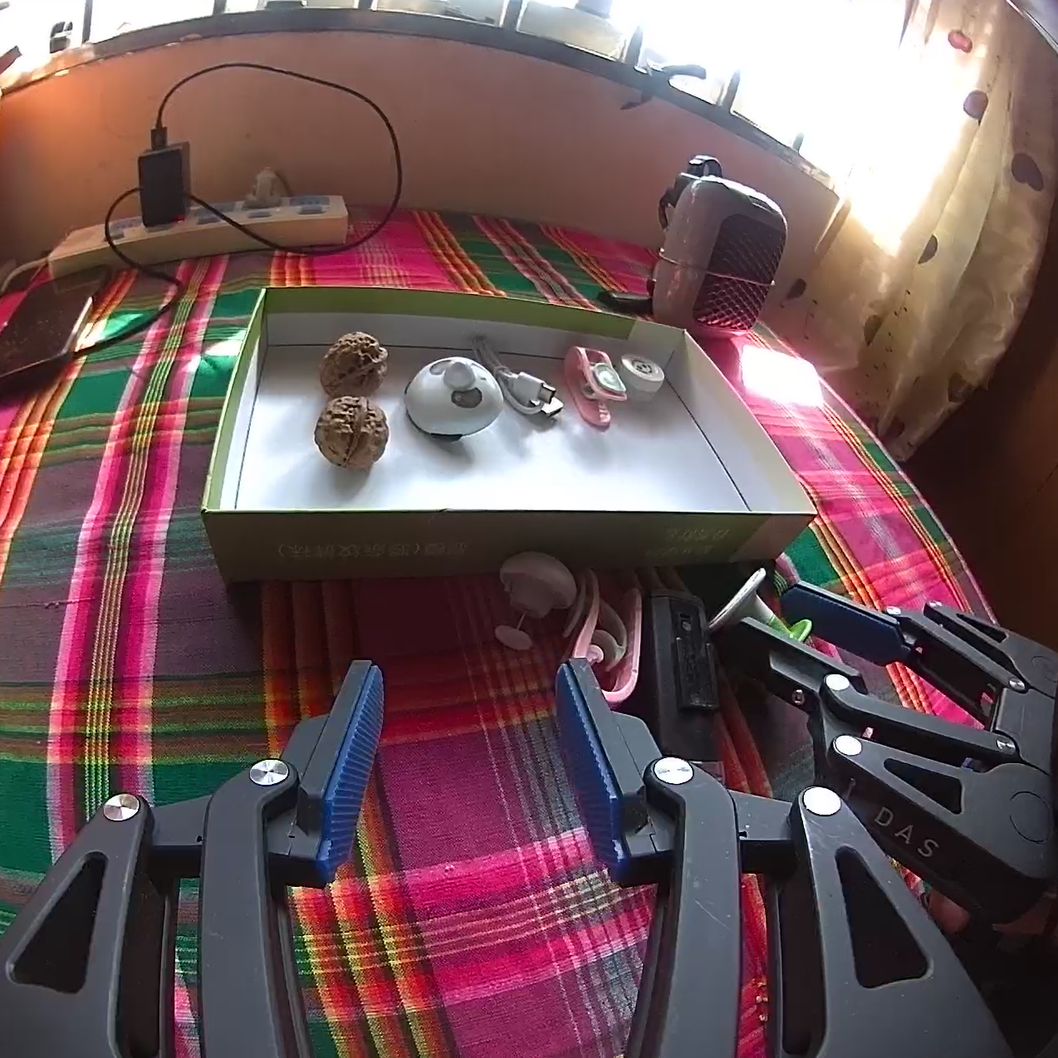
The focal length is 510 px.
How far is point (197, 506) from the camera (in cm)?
17.5
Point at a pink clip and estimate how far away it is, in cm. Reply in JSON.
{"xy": [594, 381], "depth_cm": 23.8}
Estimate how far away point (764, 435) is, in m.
0.220
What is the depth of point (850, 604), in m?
0.152
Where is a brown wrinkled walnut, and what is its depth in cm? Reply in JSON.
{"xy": [354, 426], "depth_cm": 18.0}
